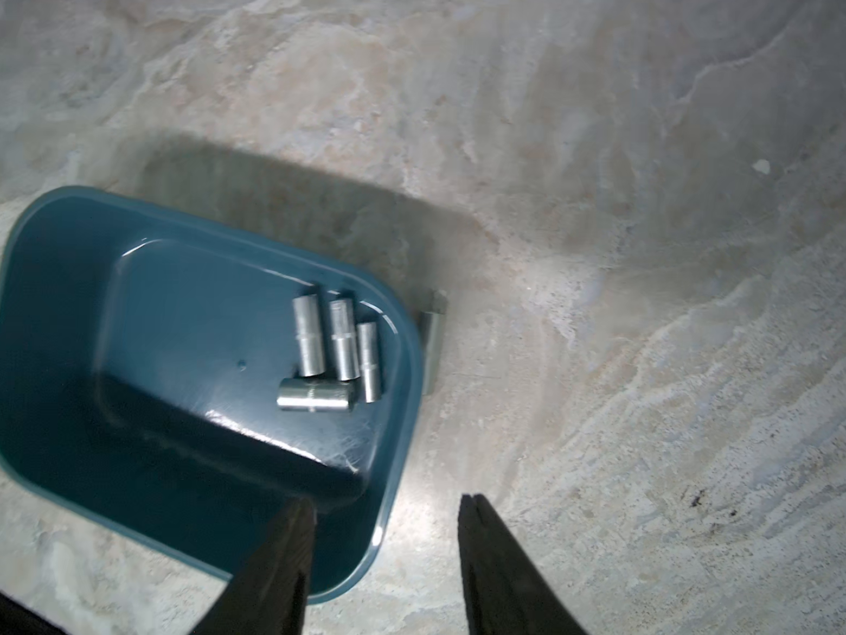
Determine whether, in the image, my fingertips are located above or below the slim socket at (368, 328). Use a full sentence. In the image, the fingertips are below the slim socket at (368, 328).
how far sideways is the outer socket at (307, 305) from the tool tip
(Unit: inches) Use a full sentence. The sideways correction needed to align the end effector with the outer socket at (307, 305) is 1.8in left.
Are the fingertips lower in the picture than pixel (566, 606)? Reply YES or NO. NO.
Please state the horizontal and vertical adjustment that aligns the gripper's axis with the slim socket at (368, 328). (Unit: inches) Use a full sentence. The in-plane displacement from the gripper axis to the slim socket at (368, 328) amounts to 0.2in left and 1.0in down.
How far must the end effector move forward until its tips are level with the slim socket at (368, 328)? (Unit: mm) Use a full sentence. Moving straight along its axis, the tool tip reaches the level of the slim socket at (368, 328) after 136mm.
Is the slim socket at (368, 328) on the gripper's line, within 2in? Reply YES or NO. YES.
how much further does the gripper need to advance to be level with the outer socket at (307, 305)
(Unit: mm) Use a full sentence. The along-axis distance from the fingertips to the outer socket at (307, 305) works out to 144mm.
